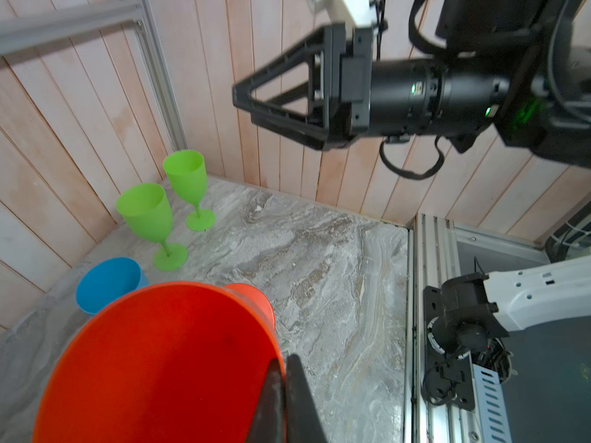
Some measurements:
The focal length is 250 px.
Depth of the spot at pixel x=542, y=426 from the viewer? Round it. In camera coordinates, the spot at pixel x=542, y=426 has a depth of 39 cm.
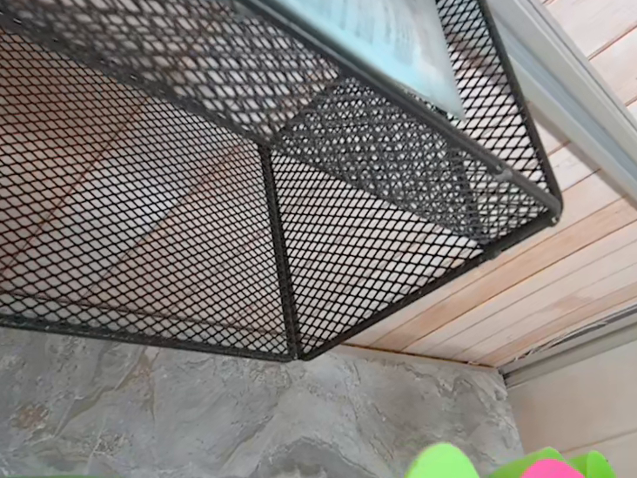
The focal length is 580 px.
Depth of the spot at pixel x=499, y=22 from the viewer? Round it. In camera coordinates, the spot at pixel x=499, y=22 has a depth of 27 cm.
